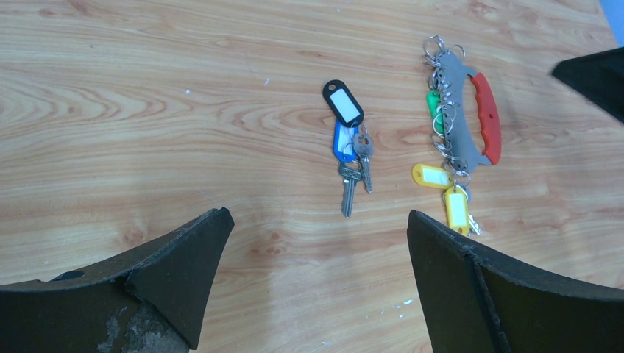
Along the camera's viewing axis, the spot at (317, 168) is 27 cm out.
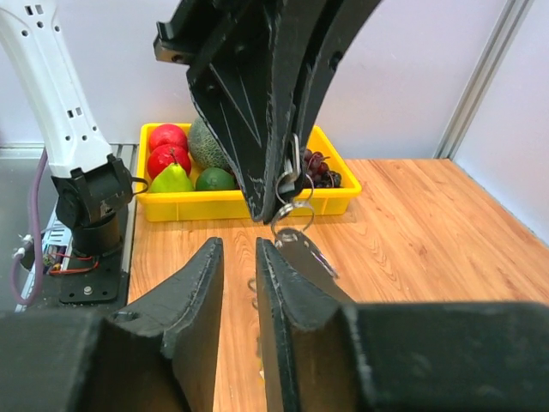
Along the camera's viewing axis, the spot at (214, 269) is 11 cm out.
